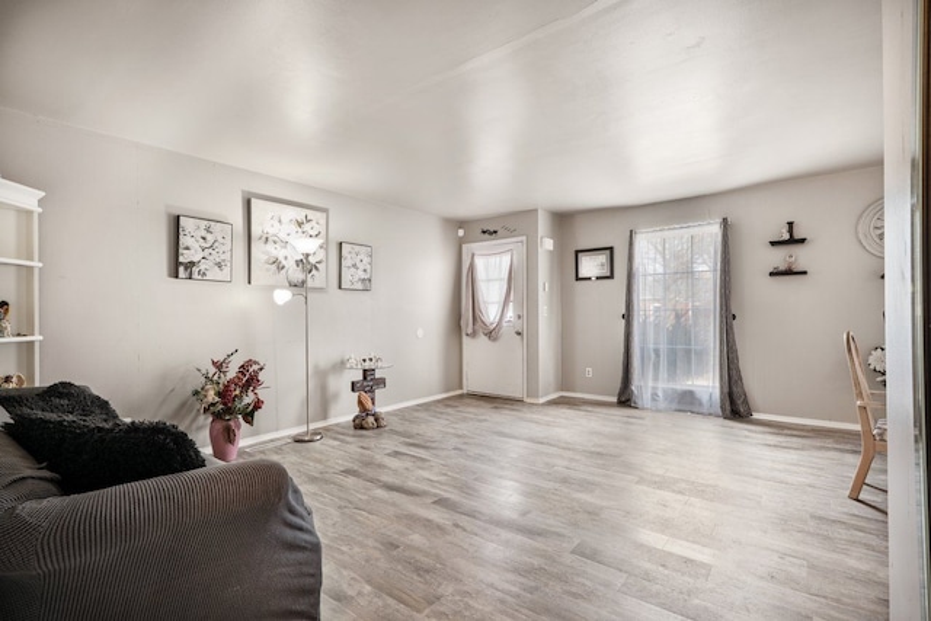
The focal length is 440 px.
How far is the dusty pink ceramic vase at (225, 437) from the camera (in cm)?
337.1
